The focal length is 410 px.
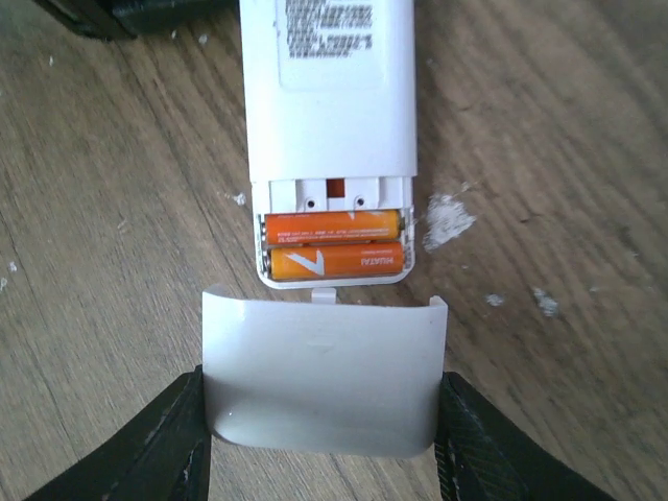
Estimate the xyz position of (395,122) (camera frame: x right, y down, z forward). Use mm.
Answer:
(20, -40, 127)

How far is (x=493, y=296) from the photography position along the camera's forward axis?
14.1cm

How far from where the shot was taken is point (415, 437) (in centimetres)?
8.8

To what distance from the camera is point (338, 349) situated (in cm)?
8.5

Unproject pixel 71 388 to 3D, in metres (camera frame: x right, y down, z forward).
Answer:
(-0.110, 0.058, 0.170)

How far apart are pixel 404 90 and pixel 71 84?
0.485 feet

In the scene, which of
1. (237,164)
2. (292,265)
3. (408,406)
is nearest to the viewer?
(408,406)

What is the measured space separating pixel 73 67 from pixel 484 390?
0.702 ft

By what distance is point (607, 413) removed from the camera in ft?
0.43

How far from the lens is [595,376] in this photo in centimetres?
13.4

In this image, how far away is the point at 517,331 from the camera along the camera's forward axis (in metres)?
0.14

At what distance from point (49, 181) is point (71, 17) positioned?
6.9cm

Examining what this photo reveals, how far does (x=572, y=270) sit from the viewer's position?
13.6 cm

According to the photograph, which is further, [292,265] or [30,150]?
[30,150]

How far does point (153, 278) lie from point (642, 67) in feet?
0.64

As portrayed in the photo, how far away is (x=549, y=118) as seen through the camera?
140mm

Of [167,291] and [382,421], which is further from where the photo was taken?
[167,291]

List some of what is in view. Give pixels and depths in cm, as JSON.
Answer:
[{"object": "white battery cover", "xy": [318, 365], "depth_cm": 8.6}, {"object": "white remote control", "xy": [329, 115], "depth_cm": 12.4}, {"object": "wooden table", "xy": [95, 230], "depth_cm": 17.1}]
